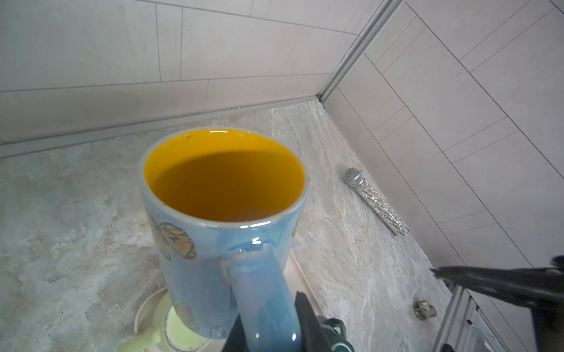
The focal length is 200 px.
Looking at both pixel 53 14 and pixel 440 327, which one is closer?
pixel 53 14

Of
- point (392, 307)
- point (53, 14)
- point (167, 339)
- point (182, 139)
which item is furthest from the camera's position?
point (392, 307)

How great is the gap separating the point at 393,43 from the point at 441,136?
278 mm

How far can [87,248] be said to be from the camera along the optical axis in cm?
28.6

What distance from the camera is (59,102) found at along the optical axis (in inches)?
12.11

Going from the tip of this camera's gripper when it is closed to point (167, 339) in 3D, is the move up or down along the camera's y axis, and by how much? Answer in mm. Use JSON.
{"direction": "down", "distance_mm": 95}

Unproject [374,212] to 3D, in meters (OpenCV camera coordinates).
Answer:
(0.303, 0.071, 0.580)

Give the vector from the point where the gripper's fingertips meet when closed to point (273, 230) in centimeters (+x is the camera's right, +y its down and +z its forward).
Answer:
(0.1, -3.4, -1.1)

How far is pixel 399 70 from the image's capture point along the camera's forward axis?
56.1cm

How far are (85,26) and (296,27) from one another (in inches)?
14.79

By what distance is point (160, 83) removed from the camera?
374 millimetres

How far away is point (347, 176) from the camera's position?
1.834 ft

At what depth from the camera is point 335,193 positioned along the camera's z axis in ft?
1.785

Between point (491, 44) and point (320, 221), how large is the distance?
0.522 metres

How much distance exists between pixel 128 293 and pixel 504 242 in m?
0.843

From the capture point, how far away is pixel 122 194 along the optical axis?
332 mm

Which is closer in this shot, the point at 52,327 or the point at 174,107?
the point at 52,327

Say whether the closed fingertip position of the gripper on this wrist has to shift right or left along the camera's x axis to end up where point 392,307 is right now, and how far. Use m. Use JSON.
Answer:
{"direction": "right", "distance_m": 0.288}

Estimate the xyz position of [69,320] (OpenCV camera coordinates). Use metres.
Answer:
(-0.260, 0.159, 0.250)

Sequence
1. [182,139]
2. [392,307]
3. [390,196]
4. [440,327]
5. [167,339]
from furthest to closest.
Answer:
[390,196]
[440,327]
[392,307]
[167,339]
[182,139]

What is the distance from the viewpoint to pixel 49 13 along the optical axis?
0.752 feet

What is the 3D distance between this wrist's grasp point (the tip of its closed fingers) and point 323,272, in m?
0.376

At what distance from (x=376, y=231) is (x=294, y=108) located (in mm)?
424

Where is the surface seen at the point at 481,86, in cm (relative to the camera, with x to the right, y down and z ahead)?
(48.8, -22.1, 45.9)

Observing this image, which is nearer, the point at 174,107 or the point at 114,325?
the point at 114,325

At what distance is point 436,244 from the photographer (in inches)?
24.69

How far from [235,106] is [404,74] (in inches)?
19.13
